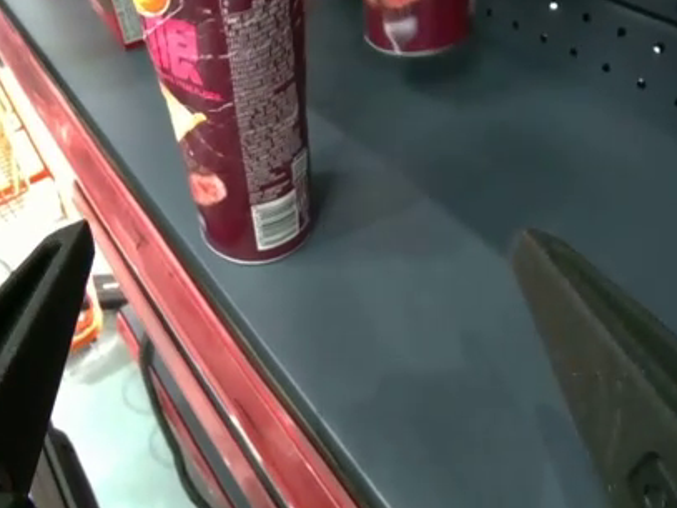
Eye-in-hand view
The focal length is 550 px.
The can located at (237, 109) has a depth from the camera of 23.4 centimeters.
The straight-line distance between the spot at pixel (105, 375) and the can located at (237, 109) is 114.2 centimeters.
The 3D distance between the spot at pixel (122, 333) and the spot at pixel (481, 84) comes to 107.2 centimeters.
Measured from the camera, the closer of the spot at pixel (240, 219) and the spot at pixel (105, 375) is the spot at pixel (240, 219).
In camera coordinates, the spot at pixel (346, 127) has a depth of 38.3 centimeters.
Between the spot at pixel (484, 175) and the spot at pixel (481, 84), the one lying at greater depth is the spot at pixel (481, 84).
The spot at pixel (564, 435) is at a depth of 24.1 centimeters.
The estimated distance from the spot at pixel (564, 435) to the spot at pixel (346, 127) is 23.4 centimeters.
